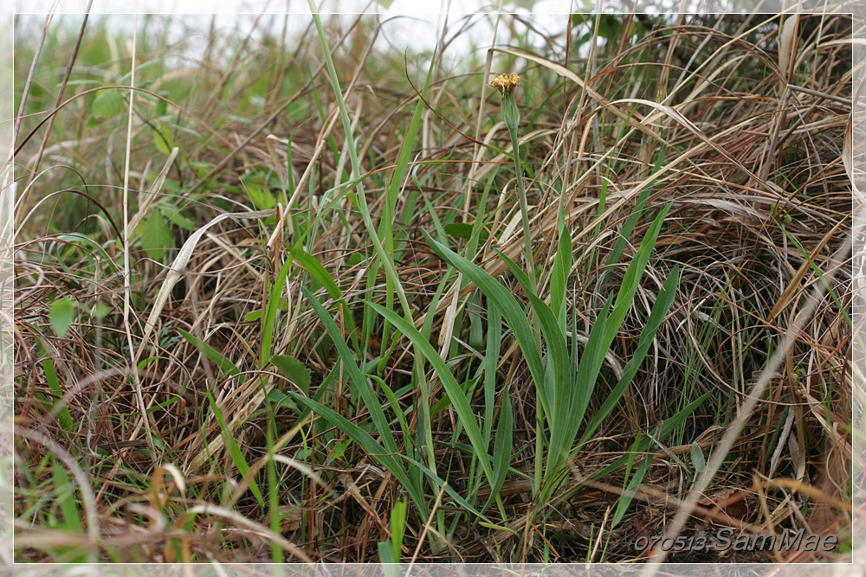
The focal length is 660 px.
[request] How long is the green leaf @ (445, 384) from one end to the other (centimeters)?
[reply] 19 centimeters.
